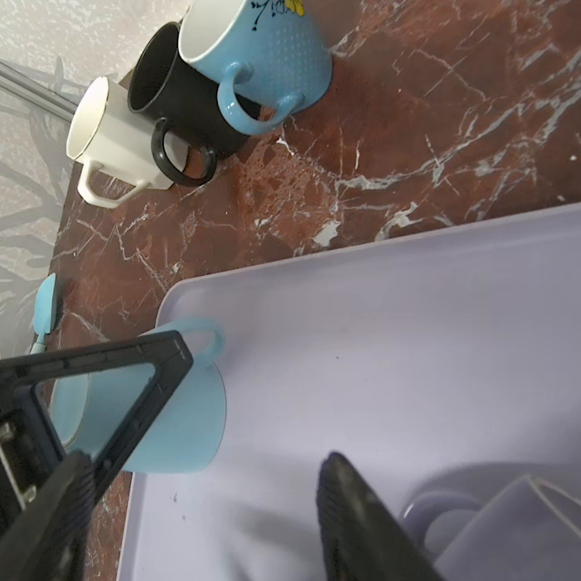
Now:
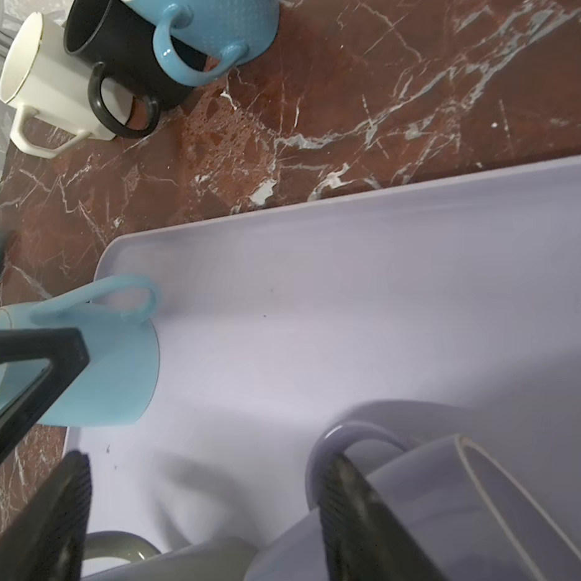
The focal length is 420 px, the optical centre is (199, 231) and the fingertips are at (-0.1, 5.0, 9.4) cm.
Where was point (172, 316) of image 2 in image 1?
[238, 360]
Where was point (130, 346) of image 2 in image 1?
[196, 390]
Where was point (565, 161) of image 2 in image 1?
out of view
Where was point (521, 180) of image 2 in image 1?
out of view
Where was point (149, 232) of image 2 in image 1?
[211, 276]
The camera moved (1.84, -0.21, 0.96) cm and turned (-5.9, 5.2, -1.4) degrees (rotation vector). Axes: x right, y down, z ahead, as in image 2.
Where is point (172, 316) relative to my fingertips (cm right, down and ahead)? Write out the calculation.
Match in image 1: (238, 360)
Lens distortion: small
Corrected for the turn = (238, 360) rotated by (5.9, -5.2, 1.4) degrees = (197, 314)
Shift in x = 197 - 172 = 25 px
Pixels from centre = 197 - 199 = -2 px
Depth = (focal length * move right - pixels from centre * move ahead) / shift = (420 * 1.84 - (-2) * 0.96) / 25 = (772.8 - (-1.92)) / 25 = 774.72 / 25 = 31.0 cm
Right of the camera ≈ -2.0 cm
Down from the camera ≈ 5.9 cm
Offset = (right, down, depth) - fingertips = (-2.0, 5.9, 31.0) - (-0.1, 5.0, 9.4) = (-1.9, 0.9, 21.6) cm
Is that point where the fingertips would close? no
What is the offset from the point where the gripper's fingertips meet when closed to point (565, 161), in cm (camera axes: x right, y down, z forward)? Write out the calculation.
Match in image 1: out of view, so can't triangulate
Depth ≈ 16.0 cm
Right of the camera ≈ 14.0 cm
Down from the camera ≈ -2.5 cm
Offset = (right, down, depth) - fingertips = (14.0, -2.5, 16.0) - (-0.1, 5.0, 9.4) = (14.1, -7.5, 6.6) cm
Is that point where the fingertips would close? no
